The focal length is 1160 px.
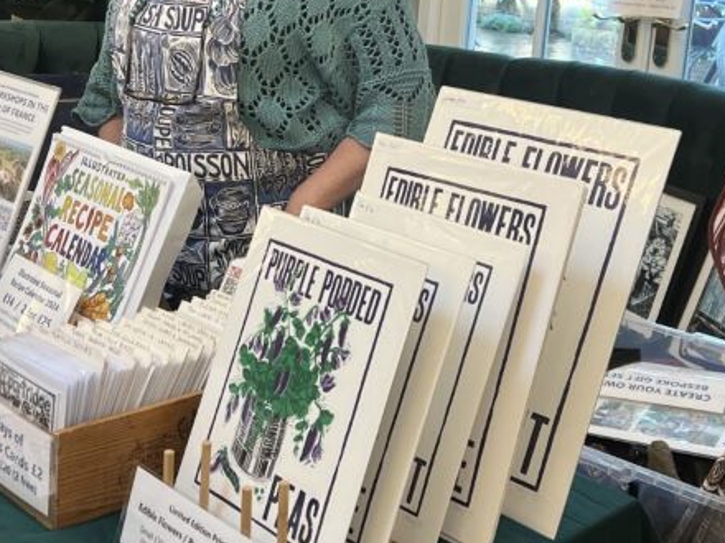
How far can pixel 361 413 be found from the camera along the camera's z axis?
987 millimetres

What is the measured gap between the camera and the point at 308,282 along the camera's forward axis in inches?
41.3

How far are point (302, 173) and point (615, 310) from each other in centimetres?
90

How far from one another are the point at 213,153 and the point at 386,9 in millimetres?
364

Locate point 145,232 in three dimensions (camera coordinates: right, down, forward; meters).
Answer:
(-0.26, -0.05, 1.39)

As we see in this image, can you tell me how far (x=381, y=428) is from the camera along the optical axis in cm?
102

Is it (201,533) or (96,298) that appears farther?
(96,298)

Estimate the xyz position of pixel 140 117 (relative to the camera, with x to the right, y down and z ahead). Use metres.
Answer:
(-0.37, -0.25, 1.89)

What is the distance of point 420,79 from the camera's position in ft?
6.23

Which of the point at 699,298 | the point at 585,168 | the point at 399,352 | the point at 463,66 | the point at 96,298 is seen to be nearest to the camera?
the point at 399,352

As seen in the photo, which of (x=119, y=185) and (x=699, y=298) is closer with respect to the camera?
(x=119, y=185)

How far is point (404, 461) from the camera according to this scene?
1.01 m

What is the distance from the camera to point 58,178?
5.02 ft

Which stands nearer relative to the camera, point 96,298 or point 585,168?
point 585,168

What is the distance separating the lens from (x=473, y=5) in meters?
4.32

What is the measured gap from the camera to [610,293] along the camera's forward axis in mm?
1112

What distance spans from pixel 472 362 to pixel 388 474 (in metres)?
0.12

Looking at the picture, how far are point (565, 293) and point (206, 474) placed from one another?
0.38m

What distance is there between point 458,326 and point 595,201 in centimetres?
20

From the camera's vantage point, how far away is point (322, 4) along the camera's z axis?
1.82 m

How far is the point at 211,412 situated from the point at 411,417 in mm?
203

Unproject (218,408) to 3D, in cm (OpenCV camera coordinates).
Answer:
(-14, 13, 110)

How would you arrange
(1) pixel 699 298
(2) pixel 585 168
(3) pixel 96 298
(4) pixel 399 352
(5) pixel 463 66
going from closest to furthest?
(4) pixel 399 352, (2) pixel 585 168, (3) pixel 96 298, (1) pixel 699 298, (5) pixel 463 66
